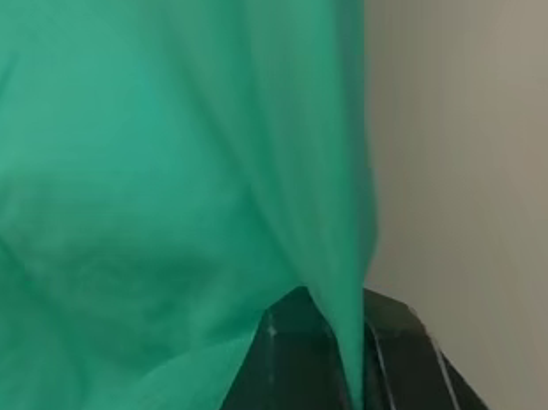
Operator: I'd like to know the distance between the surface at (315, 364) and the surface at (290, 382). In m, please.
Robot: 0.003 metres.
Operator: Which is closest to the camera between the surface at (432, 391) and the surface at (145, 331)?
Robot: The surface at (432, 391).
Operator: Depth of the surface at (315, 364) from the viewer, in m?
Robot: 0.068 metres.
